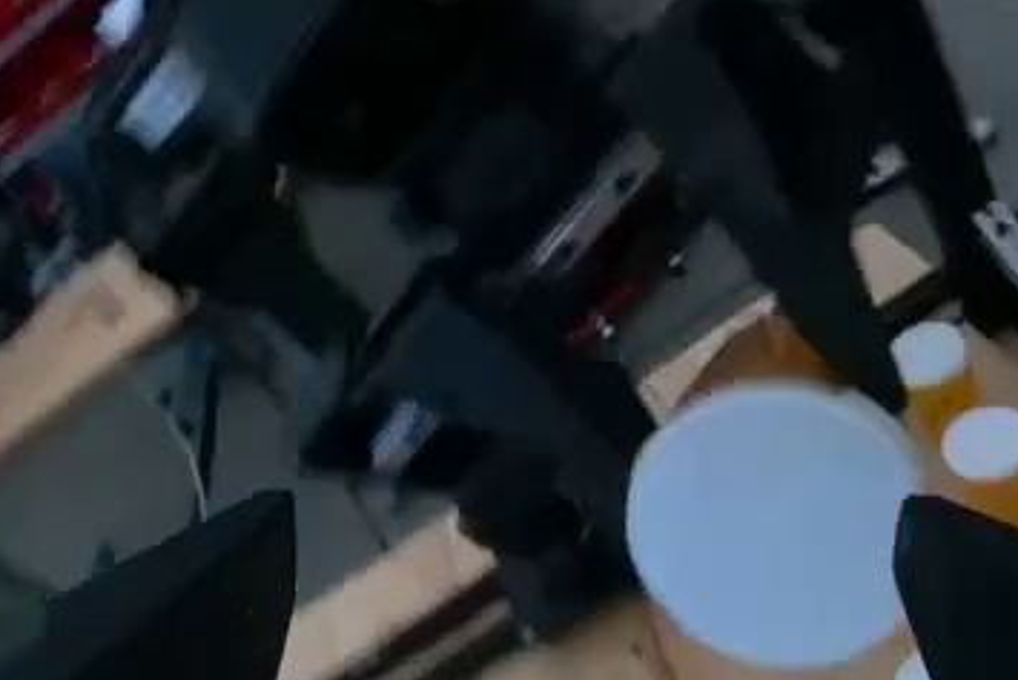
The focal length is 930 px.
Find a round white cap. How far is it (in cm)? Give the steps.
Pixel: (778, 471)
Edge pixels: (748, 661), (788, 386)
Span in the image = sqrt((788 - 748)^2 + (661 - 386)^2) = 278 px
Physical span: about 4.2 cm
Distance from the camera = focal length * physical span / span in the image = 930 * 4.2 / 278 = 14.1 cm
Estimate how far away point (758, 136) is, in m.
0.17
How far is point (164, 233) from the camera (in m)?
0.49
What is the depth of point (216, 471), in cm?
325.5
